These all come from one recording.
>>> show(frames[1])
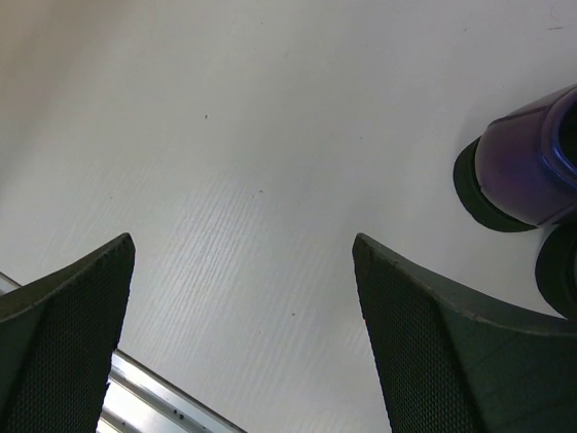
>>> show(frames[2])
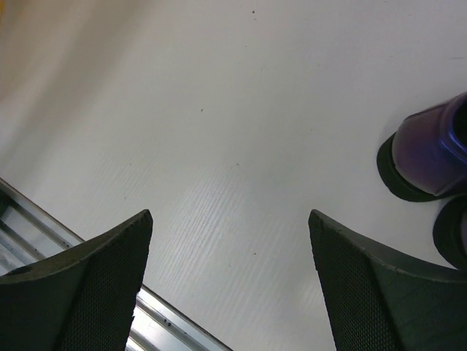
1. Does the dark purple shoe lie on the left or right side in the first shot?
right
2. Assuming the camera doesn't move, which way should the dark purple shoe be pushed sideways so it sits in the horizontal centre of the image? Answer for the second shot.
left
